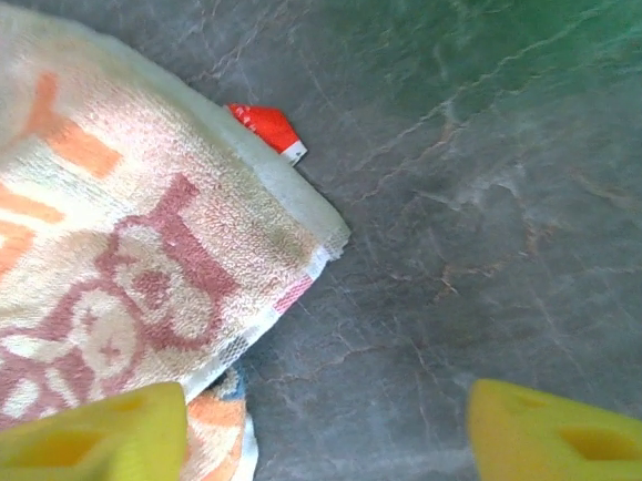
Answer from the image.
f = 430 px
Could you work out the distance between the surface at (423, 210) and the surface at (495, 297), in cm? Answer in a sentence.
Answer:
The Euclidean distance from the surface at (423, 210) to the surface at (495, 297) measures 4.0 centimetres.
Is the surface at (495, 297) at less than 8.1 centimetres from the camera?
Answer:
no
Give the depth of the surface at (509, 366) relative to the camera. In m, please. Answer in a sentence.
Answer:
Looking through the camera, the surface at (509, 366) is about 0.151 metres away.
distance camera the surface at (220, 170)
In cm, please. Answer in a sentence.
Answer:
The distance between the lens and the surface at (220, 170) is 14.2 centimetres.
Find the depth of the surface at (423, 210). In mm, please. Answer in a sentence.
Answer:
The surface at (423, 210) sits 153 millimetres from the camera.
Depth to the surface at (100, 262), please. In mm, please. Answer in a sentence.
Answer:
Along the camera's viewing axis, the surface at (100, 262) is 150 millimetres out.
